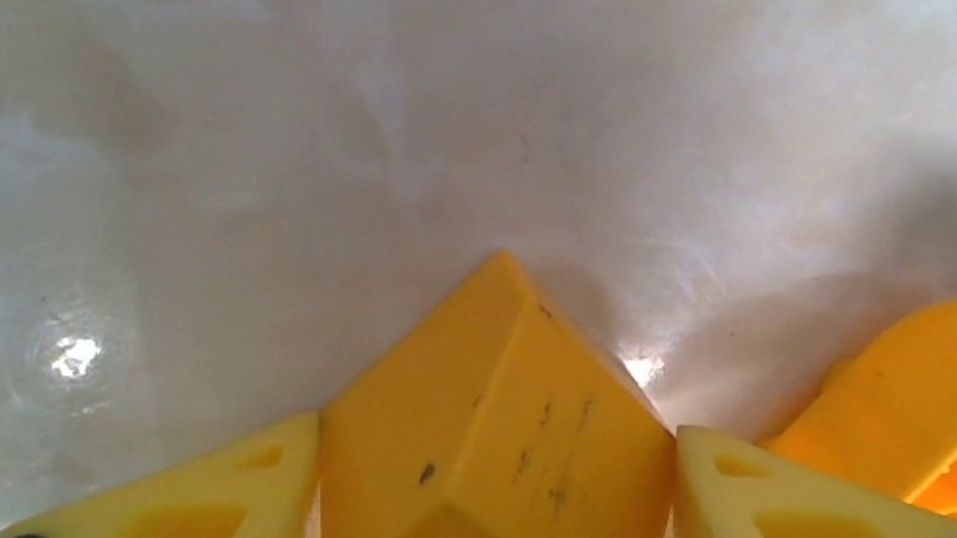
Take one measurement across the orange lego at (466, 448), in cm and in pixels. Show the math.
Real span ≈ 4.0 cm
Edges: (323, 448), (671, 448)
Apparent span = 671 - 323 = 348 px
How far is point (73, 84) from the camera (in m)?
0.074
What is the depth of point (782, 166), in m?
0.096
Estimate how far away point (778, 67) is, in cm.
9.1
